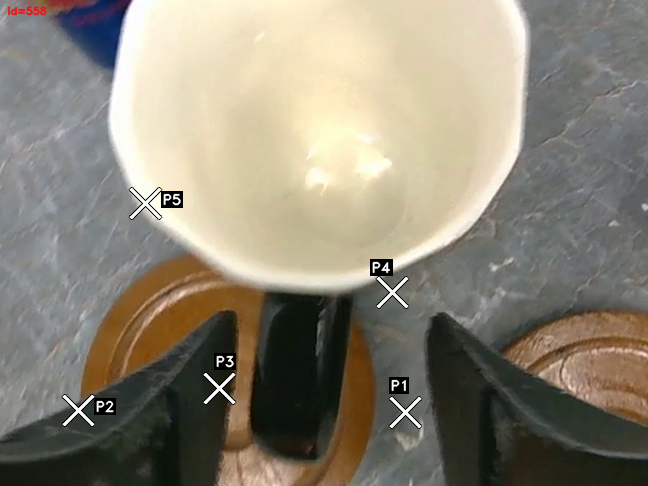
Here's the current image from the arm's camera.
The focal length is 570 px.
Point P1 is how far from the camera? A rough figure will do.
207 millimeters.
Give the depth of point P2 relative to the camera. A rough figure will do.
87 millimeters.
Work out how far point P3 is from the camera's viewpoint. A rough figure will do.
127 millimeters.
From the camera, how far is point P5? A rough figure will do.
111 millimeters.
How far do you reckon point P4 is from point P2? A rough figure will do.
143 millimeters.
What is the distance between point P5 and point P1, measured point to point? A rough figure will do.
135 millimeters.
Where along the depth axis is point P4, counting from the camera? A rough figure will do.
215 millimeters.
